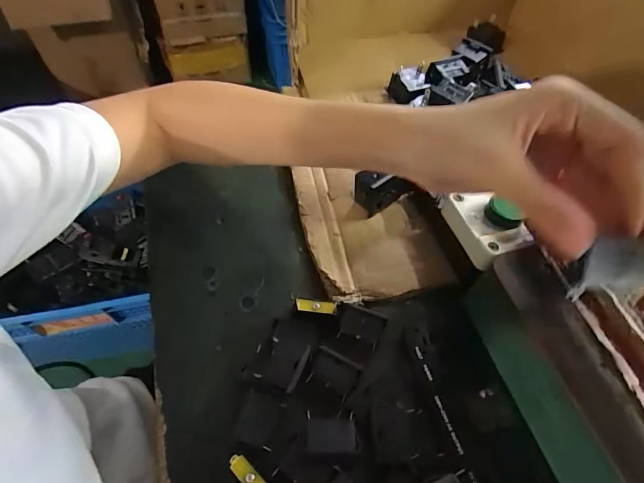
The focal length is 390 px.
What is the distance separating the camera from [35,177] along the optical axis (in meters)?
0.219

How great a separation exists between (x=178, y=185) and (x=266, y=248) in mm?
100

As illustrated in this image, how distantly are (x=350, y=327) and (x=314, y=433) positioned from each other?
0.276 feet

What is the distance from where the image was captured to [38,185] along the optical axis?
0.223 metres

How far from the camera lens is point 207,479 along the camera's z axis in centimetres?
24.6

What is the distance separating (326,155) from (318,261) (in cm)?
10.8

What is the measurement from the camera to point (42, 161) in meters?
0.223

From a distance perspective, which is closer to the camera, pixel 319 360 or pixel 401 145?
pixel 401 145

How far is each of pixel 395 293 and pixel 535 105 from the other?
0.181 metres

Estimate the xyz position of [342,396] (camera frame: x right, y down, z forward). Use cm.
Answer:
(1.5, 11.0, 27.5)

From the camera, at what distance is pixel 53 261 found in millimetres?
894

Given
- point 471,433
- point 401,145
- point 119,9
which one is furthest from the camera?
point 119,9

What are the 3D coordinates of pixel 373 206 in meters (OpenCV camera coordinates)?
(0.047, -0.032, 0.356)

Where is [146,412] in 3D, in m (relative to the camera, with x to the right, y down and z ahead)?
(-0.176, 0.171, 0.389)

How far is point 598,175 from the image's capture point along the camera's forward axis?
18.5 cm

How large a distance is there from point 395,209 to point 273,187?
11.9cm

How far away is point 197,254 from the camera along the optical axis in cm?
33.2

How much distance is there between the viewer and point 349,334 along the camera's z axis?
0.300m

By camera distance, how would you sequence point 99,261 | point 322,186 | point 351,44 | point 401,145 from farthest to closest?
point 99,261 → point 351,44 → point 322,186 → point 401,145

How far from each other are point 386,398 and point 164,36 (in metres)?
1.435

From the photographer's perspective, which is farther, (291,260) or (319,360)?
(291,260)

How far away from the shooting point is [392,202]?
0.369m
